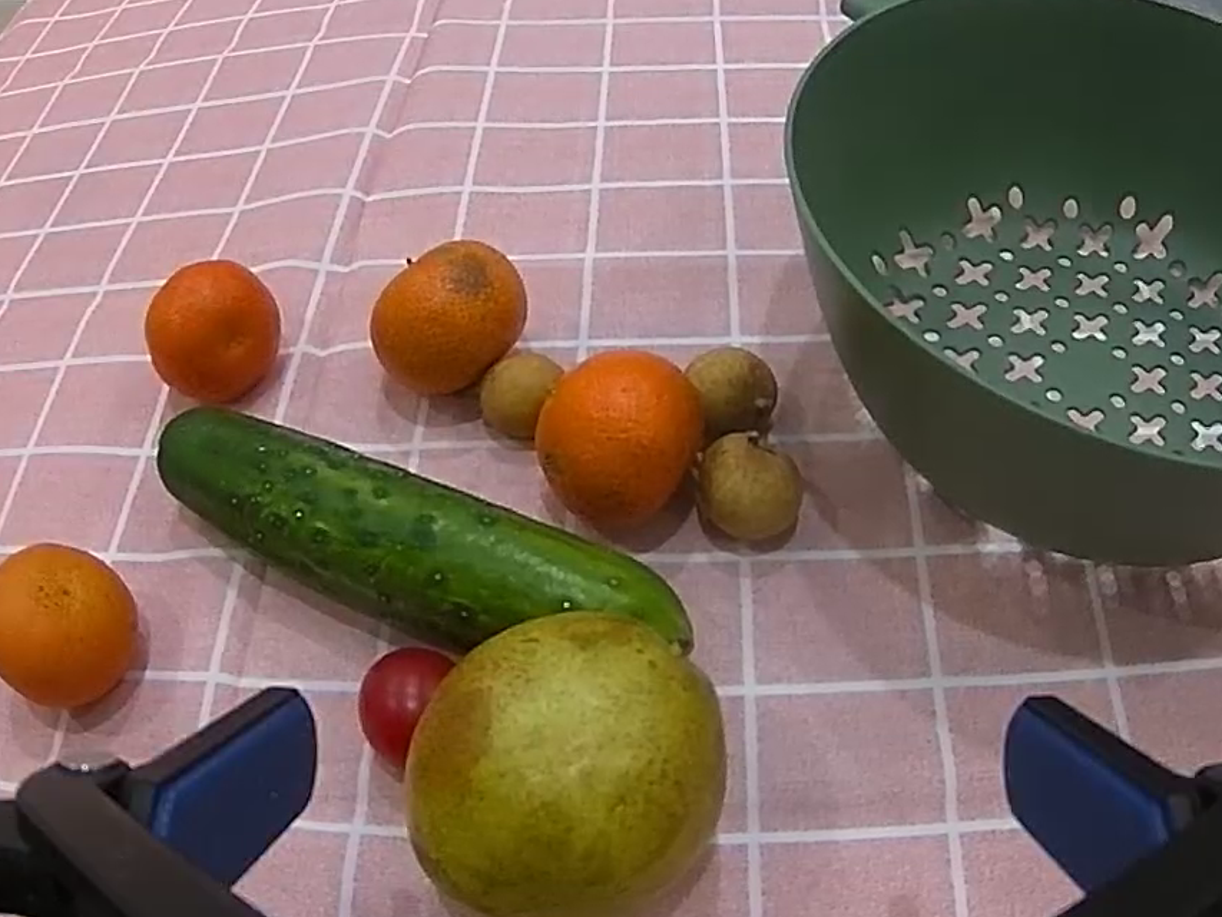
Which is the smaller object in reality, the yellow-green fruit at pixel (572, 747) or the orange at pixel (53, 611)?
the orange
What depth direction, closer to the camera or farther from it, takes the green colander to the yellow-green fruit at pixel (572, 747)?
closer
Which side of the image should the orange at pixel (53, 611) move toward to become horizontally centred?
right
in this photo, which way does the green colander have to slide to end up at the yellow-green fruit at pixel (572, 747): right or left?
left
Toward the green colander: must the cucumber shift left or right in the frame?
right
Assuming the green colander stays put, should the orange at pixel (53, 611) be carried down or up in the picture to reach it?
up
